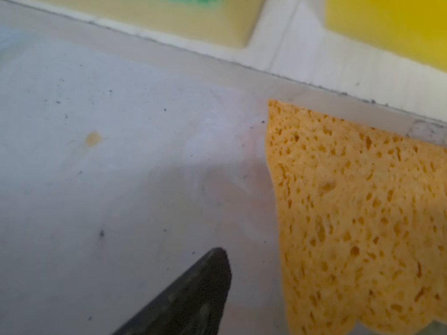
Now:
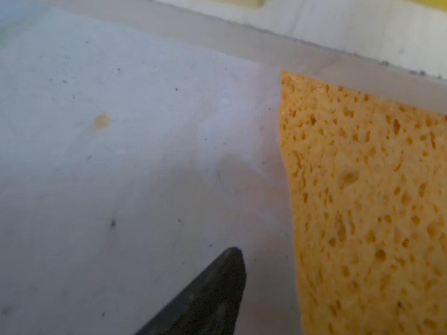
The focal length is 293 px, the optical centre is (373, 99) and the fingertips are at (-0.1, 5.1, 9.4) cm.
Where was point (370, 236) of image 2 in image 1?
[346, 235]
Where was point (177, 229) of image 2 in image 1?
[162, 238]
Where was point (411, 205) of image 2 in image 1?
[380, 208]
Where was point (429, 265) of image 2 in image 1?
[395, 258]
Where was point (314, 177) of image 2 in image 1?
[297, 186]
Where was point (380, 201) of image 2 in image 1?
[355, 205]
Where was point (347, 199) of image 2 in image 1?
[326, 204]
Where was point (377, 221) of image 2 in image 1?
[352, 222]
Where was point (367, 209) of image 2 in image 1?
[343, 212]
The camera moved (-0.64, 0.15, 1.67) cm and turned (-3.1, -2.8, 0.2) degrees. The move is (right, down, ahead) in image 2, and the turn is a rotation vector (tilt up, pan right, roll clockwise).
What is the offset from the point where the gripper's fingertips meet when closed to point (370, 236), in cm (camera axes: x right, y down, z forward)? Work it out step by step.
Same point in image 1: (346, 235)
Lens distortion: small
Without the rotation = (346, 235) rotated by (3.1, 2.8, -0.2) degrees = (361, 216)
Disparity in y = 216 − 236 = -20 px
Pixels from centre = 216 − 99 = 117 px
Depth = (focal length × move down − pixels from centre × move ahead) / disparity = (293 × 0.15 − 117 × 1.67) / (-20) = (43.95 − 195.39) / (-20) = -151.44 / (-20) = 7.6 cm
Right of the camera ≈ -0.1 cm
Down from the camera ≈ 3.3 cm
From the fingertips = (right, down, depth) − fingertips = (-0.1, 3.3, 7.6) − (-0.1, 5.1, 9.4) = (0.0, -1.8, -1.8) cm
Between the fingers? no
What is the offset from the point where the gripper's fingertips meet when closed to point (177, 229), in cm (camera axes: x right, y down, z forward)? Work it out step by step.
Same point in image 1: (162, 238)
Lens distortion: small, but non-square pixels can throw off triangulation
Depth by eye ≈ 10.6 cm
Right of the camera ≈ -7.1 cm
Down from the camera ≈ 4.4 cm
From the fingertips = (right, down, depth) − fingertips = (-7.1, 4.4, 10.6) − (-0.1, 5.1, 9.4) = (-7.0, -0.7, 1.2) cm
Between the fingers? no
